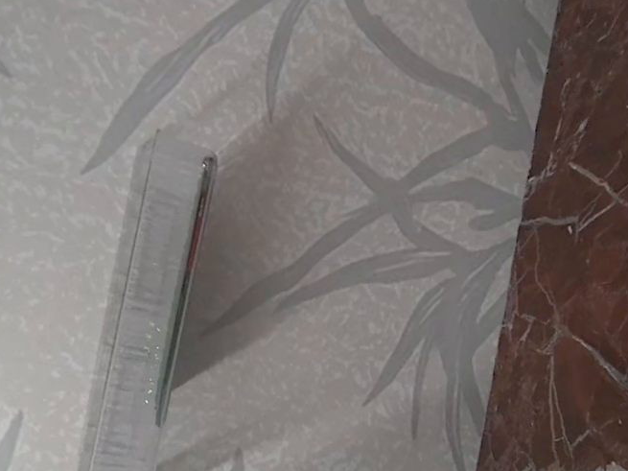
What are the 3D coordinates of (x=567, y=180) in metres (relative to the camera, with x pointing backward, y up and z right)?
(-0.601, 0.044, 0.236)

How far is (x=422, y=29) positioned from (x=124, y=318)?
44.4cm

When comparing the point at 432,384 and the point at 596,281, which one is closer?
the point at 596,281

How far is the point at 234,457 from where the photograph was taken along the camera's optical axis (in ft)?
2.286

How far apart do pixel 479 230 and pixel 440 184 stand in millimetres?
69

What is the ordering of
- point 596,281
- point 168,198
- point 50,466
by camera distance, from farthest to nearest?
point 50,466, point 168,198, point 596,281

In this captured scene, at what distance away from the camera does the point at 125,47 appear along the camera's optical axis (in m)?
0.700

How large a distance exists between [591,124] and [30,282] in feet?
1.833

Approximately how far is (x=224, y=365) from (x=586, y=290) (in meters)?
0.378

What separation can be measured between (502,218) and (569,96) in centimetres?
17.1

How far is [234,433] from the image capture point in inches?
27.49

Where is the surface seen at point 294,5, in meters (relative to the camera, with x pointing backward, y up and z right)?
(-0.733, 0.223, -0.018)

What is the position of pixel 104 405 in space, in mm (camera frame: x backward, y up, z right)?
(-565, -142, -183)

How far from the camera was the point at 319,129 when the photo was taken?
0.732m

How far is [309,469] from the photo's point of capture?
2.330 feet

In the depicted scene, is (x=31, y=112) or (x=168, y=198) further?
(x=31, y=112)

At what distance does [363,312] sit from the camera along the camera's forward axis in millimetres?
731

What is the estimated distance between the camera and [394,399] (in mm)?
731

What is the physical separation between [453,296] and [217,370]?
0.927 feet

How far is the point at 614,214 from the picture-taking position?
0.519 m

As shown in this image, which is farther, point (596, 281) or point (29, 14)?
point (29, 14)

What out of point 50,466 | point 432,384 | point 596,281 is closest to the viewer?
point 596,281

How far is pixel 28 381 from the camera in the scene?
0.665 meters
